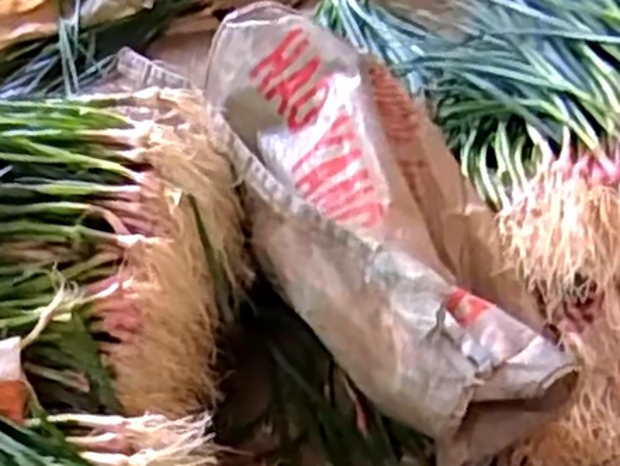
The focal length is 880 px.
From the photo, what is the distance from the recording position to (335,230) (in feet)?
2.28

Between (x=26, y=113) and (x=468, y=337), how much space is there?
1.414 ft

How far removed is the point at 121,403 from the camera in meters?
0.67

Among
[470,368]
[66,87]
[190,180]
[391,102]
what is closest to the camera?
[470,368]

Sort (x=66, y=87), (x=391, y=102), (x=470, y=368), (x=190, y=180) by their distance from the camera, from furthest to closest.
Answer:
(x=66, y=87) → (x=391, y=102) → (x=190, y=180) → (x=470, y=368)

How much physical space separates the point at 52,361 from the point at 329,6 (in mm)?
886

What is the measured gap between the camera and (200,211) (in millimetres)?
718

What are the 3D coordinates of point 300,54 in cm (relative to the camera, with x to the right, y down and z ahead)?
(-0.9, -16.9, 82.3)

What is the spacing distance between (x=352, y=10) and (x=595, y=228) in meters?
0.81

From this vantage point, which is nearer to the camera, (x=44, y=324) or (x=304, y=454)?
(x=44, y=324)

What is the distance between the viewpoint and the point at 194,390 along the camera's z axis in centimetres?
70.0

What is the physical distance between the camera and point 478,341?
622mm

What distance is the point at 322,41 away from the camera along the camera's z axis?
0.81m

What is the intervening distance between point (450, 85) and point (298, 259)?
37.3cm

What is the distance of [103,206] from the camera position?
0.71 metres

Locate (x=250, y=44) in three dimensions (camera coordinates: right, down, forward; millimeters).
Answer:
(-58, -184, 848)

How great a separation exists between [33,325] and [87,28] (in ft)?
2.79

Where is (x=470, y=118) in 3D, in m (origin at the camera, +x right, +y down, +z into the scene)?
(0.156, -0.111, 0.856)

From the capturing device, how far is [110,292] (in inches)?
26.03

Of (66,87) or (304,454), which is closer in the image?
(304,454)

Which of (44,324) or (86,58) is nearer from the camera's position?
(44,324)

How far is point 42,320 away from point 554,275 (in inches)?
15.56

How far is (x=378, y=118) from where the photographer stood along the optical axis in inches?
30.97
